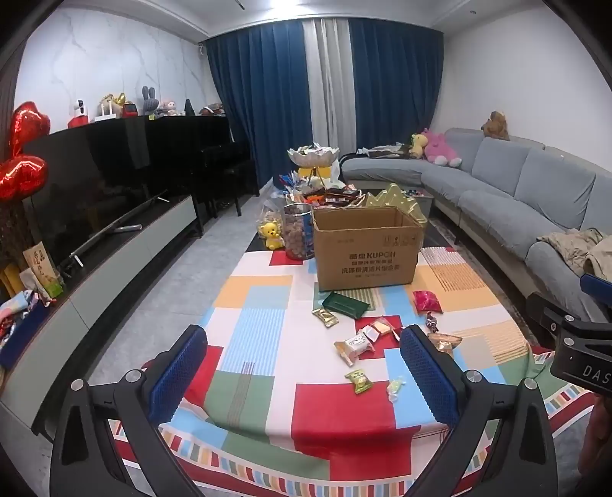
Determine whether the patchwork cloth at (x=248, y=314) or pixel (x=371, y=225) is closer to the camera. The patchwork cloth at (x=248, y=314)
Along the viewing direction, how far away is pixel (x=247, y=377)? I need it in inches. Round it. 14 in
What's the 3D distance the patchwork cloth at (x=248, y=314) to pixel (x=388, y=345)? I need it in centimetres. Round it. 30 cm
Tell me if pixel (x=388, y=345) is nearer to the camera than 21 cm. No
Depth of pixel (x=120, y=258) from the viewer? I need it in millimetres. 988 mm
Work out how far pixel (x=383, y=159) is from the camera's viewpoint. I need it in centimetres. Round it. 209 cm
